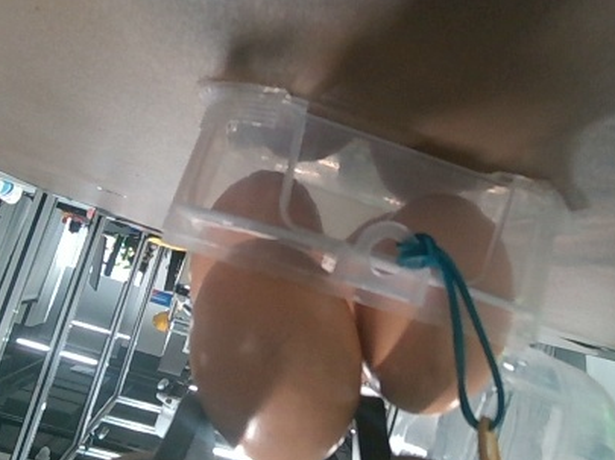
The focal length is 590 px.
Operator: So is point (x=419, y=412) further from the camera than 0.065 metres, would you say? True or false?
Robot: true
